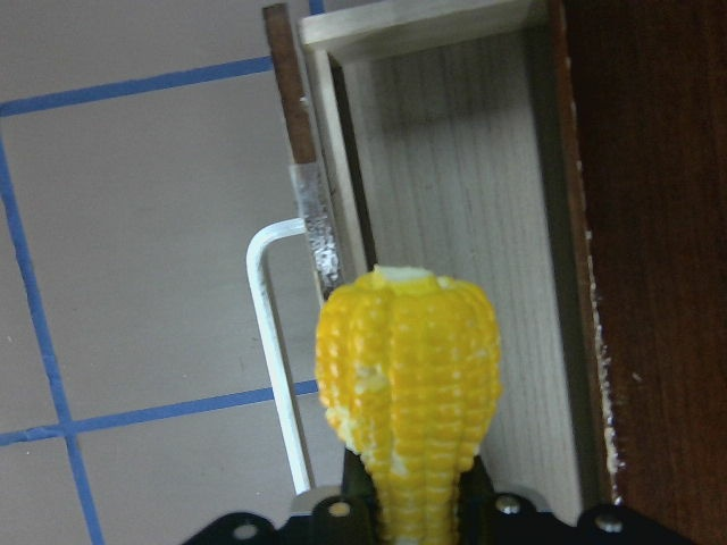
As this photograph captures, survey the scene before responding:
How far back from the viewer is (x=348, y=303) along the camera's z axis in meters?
0.127

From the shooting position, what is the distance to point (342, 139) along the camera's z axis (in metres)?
0.224

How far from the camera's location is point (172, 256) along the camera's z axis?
1.279ft

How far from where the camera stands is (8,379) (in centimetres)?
40.0

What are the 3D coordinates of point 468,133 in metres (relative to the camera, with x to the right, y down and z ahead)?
(0.050, -0.069, 0.259)

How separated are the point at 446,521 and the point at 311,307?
0.297 meters

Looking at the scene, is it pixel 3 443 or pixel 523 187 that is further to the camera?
pixel 3 443

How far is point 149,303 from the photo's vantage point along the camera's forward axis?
1.296 ft

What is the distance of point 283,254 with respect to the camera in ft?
1.285

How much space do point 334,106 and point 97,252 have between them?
255 mm

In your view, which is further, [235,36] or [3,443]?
[3,443]

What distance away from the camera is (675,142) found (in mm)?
179

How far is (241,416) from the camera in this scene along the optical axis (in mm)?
410

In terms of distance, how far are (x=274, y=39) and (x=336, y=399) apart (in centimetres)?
13.0

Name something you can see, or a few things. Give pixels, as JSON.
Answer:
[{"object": "white bar handle", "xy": [272, 341]}]

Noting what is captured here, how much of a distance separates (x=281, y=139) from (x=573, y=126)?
0.803 ft

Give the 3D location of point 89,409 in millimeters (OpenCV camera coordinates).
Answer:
(-214, 104, 405)

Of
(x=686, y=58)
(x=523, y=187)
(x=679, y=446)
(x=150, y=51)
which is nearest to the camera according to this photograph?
(x=686, y=58)
